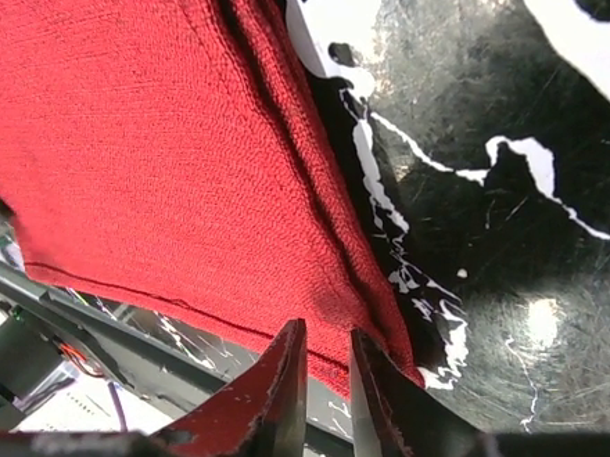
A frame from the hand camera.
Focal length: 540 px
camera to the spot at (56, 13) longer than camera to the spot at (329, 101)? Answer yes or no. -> yes
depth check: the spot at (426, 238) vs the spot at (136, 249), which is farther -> the spot at (136, 249)
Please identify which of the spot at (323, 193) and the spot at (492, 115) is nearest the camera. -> the spot at (492, 115)
